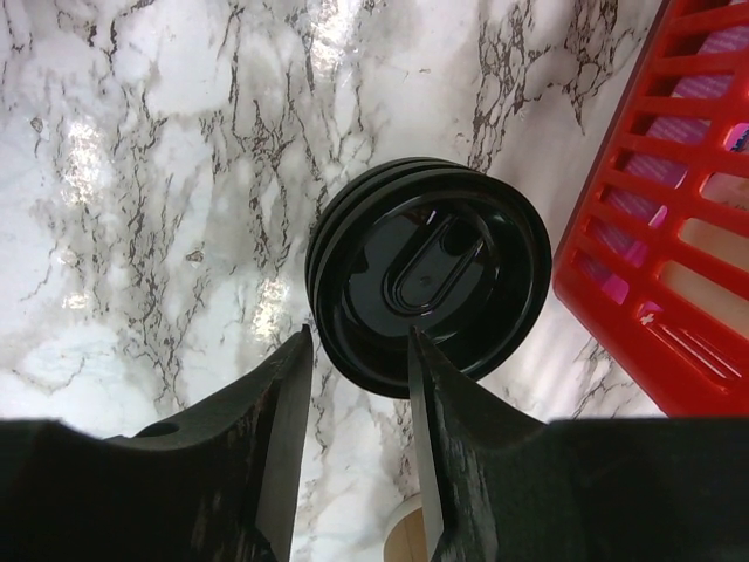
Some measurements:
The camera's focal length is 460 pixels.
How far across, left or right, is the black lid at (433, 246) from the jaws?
right 2.7 cm

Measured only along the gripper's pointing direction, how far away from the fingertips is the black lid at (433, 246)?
4.1 cm

